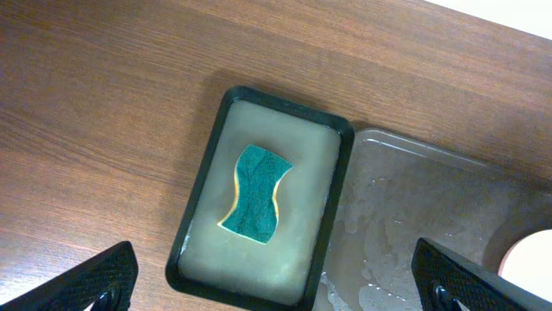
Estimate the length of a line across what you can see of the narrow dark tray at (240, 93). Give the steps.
Actual size ≈ 19.4 cm
Edge pixels: (194, 183), (332, 225)
Apparent size = √((332 - 194)² + (225 - 183)²) = 144 px
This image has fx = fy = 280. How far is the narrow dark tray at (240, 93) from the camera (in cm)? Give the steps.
Distance from the camera = focal length · actual size / apparent size = 280 · 19.4 / 144 = 37.7 cm
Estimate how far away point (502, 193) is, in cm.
44.1
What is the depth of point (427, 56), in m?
0.472
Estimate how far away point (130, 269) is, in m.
0.092
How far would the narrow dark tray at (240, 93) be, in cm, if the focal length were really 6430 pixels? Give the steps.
Distance from the camera = focal length · actual size / apparent size = 6430 · 19.4 / 144 = 866.3 cm
